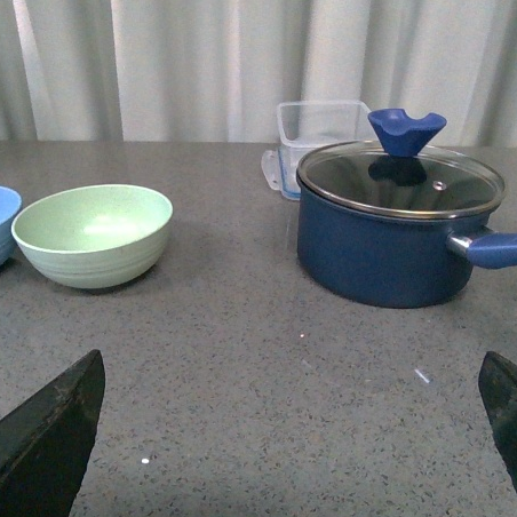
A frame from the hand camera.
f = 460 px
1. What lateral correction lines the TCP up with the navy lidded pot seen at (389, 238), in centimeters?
9.6 centimeters to the right
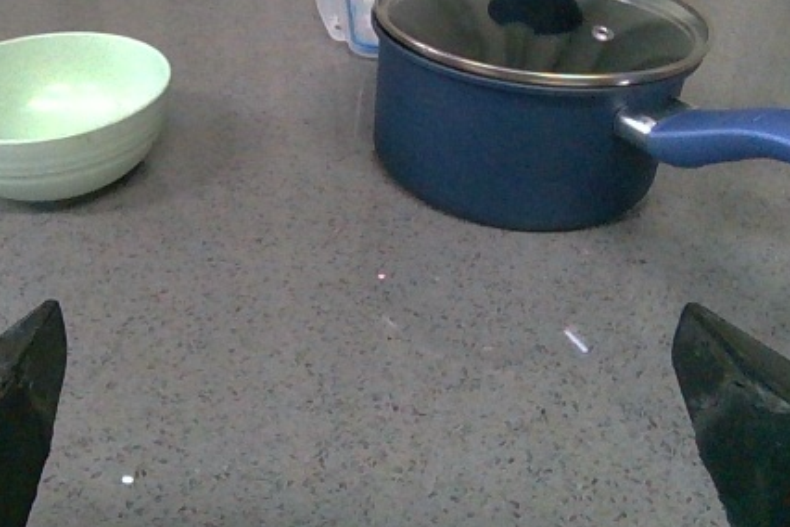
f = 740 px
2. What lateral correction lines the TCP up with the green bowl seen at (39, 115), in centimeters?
16.4 centimeters to the left
